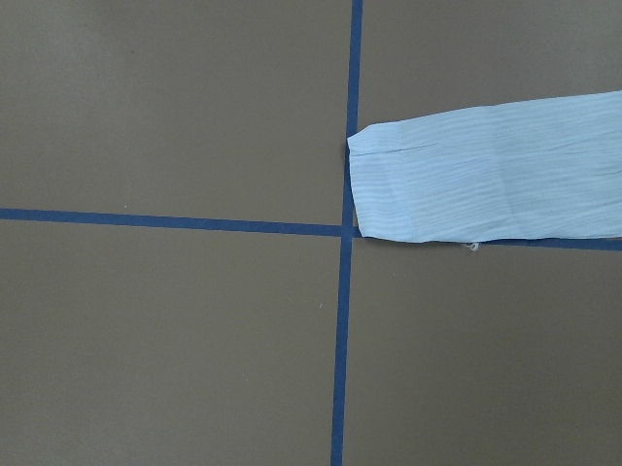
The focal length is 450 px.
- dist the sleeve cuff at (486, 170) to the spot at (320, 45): 191 mm
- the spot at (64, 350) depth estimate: 398 mm
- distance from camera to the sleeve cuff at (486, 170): 404 mm
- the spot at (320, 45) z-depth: 420 mm
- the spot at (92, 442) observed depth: 391 mm
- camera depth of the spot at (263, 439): 388 mm
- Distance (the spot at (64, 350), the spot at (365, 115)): 342 mm
